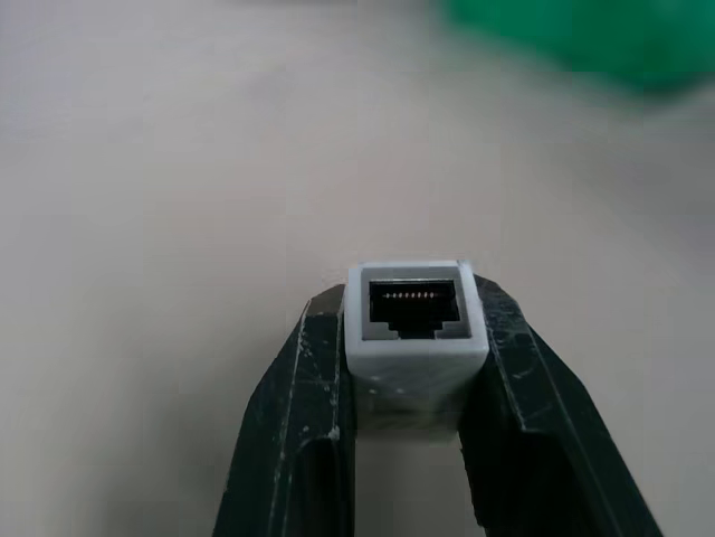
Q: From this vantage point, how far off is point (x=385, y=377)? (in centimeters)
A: 6.8 cm.
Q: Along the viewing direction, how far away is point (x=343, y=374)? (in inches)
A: 2.6 in.
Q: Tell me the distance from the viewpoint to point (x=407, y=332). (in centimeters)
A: 7.2 cm.
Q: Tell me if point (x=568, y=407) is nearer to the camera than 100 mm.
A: Yes.
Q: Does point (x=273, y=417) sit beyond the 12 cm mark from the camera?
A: No.
